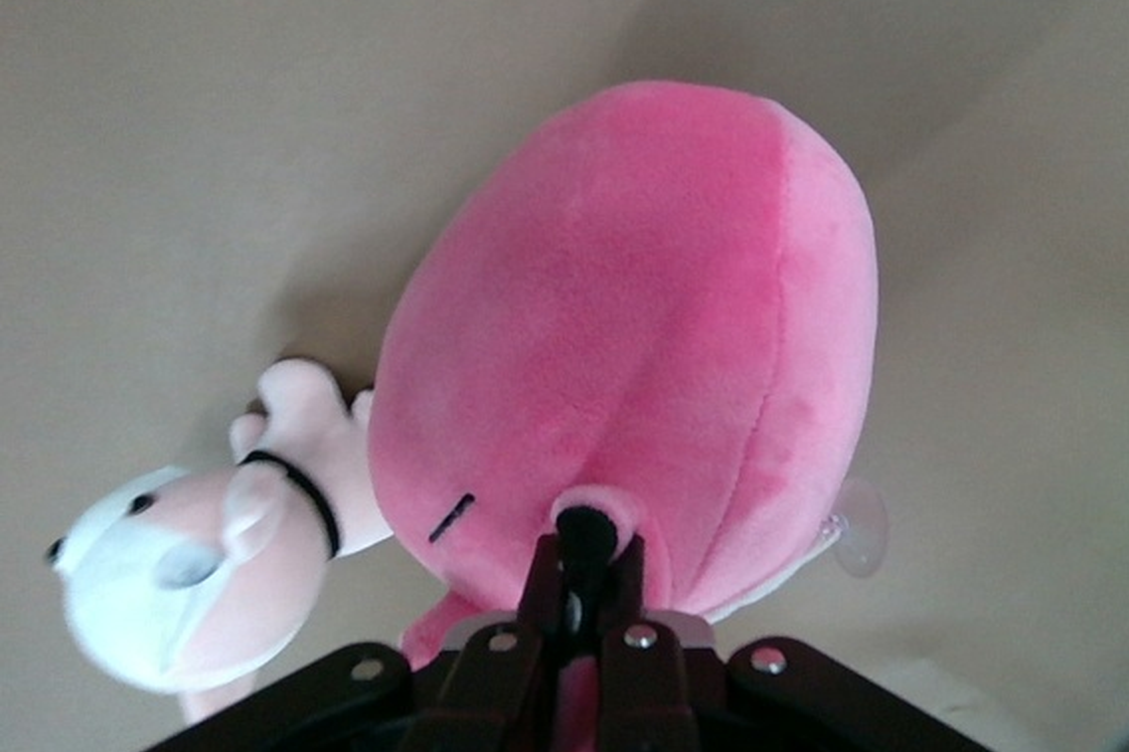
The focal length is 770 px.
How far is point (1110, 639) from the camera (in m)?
0.614
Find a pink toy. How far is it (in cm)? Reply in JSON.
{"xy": [633, 331], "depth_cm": 16.4}
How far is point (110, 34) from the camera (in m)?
0.361
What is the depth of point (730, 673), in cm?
10.9
